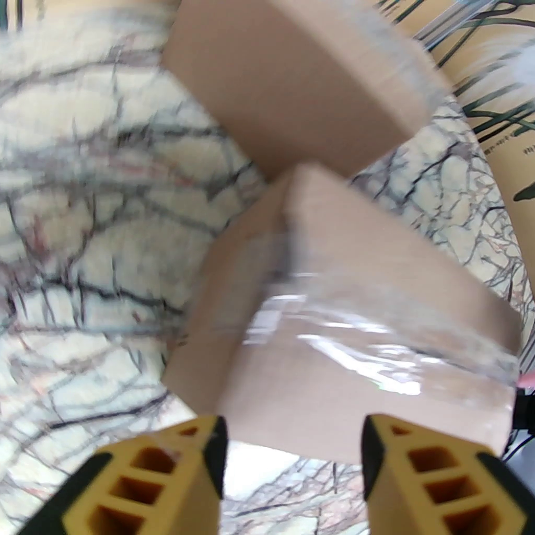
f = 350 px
Operator: left/right + up/down from the gripper's centerline to the box located at (303, 80)
Robot: Right: 21 mm, up: 92 mm
Operator: how far till the fingertips are even with the box located at (303, 80)
Robot: 212 mm
